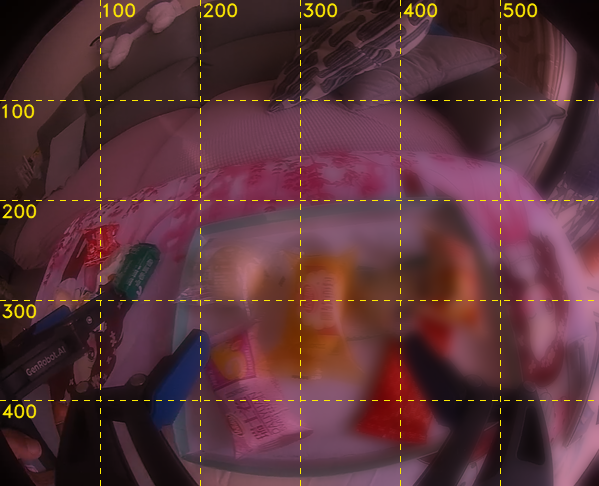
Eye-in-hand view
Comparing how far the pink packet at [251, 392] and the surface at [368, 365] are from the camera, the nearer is the pink packet at [251, 392].
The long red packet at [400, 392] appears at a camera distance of 147 mm.
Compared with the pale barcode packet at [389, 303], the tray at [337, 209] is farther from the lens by 62 mm.
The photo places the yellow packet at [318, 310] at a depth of 151 mm.
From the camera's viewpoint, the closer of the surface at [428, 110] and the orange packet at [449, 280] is the orange packet at [449, 280].
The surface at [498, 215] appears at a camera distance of 230 mm.
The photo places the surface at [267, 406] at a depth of 134 mm.
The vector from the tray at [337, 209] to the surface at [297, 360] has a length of 151 mm.
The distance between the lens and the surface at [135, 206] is 327 mm.
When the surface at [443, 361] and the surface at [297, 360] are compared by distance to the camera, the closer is the surface at [443, 361].
